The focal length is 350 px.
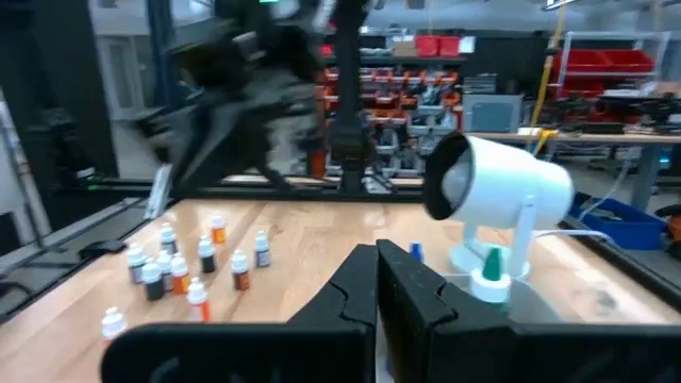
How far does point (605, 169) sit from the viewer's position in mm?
3512

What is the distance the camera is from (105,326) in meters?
0.301

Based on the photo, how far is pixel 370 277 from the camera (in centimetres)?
7.8

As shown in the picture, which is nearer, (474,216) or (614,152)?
(474,216)

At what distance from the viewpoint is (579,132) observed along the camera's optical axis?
7.540 ft

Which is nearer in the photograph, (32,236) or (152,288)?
(152,288)

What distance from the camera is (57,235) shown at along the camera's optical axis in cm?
243.8

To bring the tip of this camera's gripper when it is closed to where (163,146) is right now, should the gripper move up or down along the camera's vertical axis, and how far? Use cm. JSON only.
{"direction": "up", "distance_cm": 6.2}

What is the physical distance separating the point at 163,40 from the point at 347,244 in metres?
0.515

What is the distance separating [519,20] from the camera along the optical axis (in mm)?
4232

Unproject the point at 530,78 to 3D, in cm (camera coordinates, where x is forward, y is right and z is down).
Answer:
(415.4, 228.3, -139.9)

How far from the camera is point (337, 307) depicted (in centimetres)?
6.3

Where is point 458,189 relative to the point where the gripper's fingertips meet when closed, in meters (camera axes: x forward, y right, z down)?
(0.315, 0.132, -0.023)

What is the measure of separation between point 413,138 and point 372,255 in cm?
226.7

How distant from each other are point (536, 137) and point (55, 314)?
237.5 centimetres

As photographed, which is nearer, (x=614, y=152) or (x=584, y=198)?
(x=584, y=198)

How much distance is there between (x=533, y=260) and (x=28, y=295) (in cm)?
65.7

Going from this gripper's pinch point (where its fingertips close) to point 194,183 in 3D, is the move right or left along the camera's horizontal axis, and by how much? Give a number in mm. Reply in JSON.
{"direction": "left", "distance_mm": 127}

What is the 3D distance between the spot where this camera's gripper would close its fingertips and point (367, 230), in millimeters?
484

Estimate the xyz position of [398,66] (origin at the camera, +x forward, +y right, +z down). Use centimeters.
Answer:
(219.1, 35.7, -80.9)

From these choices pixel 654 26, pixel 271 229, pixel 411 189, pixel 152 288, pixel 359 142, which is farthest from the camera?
pixel 654 26

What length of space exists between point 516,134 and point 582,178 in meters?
1.864

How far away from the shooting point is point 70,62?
2365 millimetres

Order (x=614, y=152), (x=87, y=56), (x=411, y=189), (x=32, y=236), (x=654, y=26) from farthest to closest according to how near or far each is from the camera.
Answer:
(x=654, y=26) > (x=614, y=152) > (x=87, y=56) > (x=32, y=236) > (x=411, y=189)

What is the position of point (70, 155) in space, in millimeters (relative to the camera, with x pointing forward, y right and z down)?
(713, -569, -78)

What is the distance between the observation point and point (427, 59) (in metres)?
2.136

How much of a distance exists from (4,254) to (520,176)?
2.797 m
